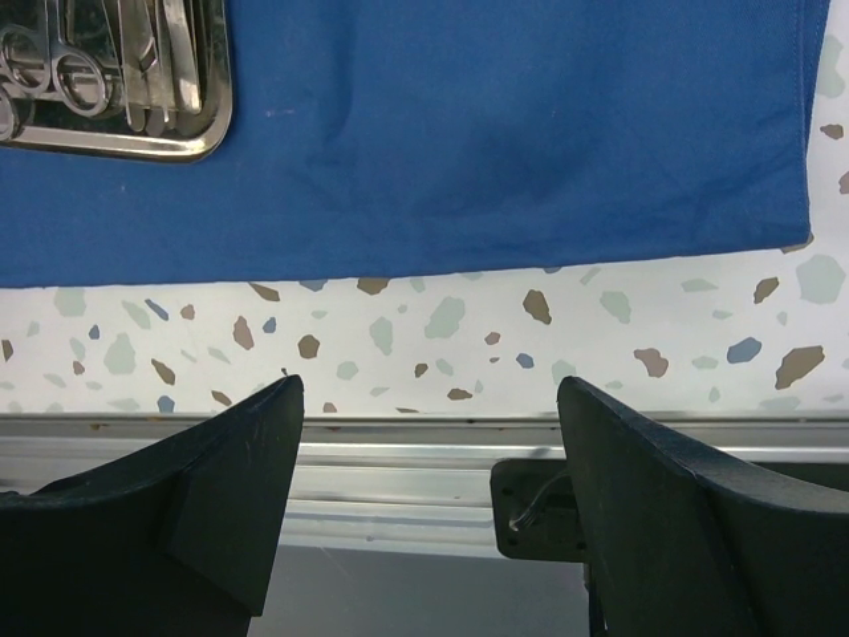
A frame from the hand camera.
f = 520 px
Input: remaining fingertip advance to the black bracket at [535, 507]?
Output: 1.2 inches
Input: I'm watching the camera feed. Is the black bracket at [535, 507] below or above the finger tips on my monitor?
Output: Below
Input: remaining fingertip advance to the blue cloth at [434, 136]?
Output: 4.7 inches
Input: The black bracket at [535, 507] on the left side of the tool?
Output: No
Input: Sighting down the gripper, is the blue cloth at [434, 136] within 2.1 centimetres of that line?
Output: Yes
